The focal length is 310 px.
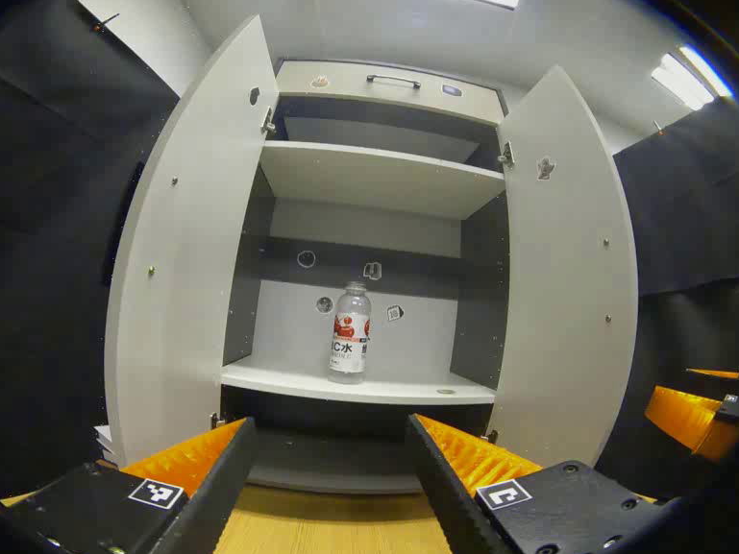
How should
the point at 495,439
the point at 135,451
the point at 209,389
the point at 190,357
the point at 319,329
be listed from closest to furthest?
1. the point at 135,451
2. the point at 190,357
3. the point at 209,389
4. the point at 495,439
5. the point at 319,329

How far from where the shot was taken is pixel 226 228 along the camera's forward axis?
1.226 feet

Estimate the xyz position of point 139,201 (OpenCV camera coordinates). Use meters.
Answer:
(-0.170, -0.068, 0.177)

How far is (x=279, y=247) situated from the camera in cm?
68.3

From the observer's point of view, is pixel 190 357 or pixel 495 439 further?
pixel 495 439

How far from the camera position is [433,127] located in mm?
573

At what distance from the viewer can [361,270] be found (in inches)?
27.59

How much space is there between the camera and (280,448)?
506 millimetres

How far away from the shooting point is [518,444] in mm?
342

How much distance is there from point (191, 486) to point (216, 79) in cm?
37.8

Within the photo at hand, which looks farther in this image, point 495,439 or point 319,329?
point 319,329

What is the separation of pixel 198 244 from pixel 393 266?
0.481m

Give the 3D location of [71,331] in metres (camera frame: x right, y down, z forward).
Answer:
(-0.756, 0.156, 0.495)

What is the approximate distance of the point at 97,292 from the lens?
596 mm

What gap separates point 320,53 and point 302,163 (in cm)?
166.4

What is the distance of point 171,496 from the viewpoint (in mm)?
54

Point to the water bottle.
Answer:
[350, 333]

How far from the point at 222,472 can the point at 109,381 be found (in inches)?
5.87
